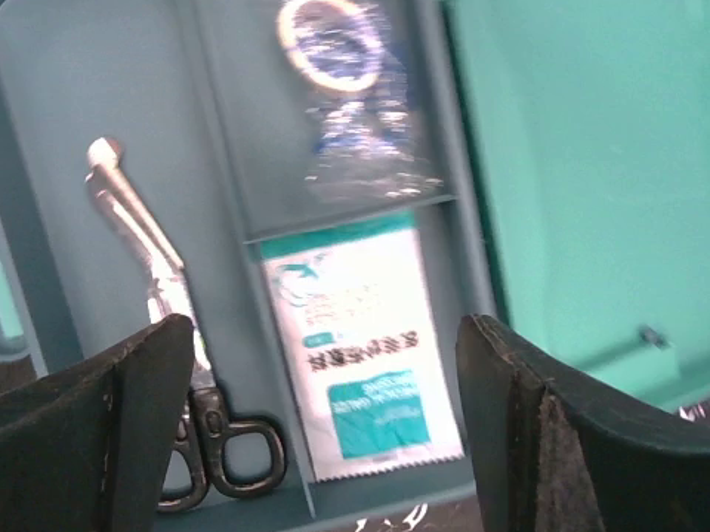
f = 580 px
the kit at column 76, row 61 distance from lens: 20 centimeters
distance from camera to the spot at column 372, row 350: 22 centimeters
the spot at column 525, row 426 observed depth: 10 centimeters
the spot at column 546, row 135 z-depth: 23 centimeters
